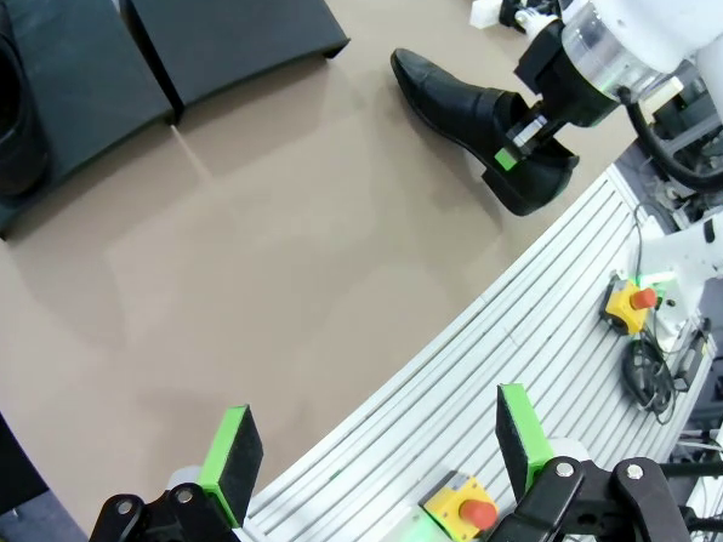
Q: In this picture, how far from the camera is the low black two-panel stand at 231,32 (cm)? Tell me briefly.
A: It's about 41.1 cm away.
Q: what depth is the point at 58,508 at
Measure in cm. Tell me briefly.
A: Around 97.7 cm.
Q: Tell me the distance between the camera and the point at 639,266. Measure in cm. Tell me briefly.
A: 78.5 cm, roughly.
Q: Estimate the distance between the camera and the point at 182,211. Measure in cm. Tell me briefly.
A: The camera is 42.5 cm from the point at 182,211.
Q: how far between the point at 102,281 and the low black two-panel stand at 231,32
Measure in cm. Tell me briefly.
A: 29.0 cm
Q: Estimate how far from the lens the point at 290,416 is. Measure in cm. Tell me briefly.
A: Depth: 41.0 cm.
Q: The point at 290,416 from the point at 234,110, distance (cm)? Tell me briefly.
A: 34.1 cm
